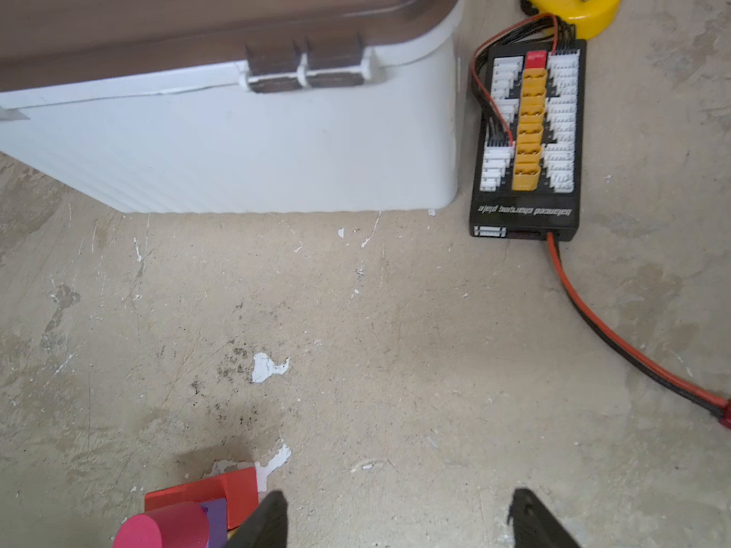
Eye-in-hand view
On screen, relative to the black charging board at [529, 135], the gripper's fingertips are lower.
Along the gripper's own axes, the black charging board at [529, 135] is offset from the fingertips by 0.090 meters right, 0.079 meters up and 0.192 meters forward.
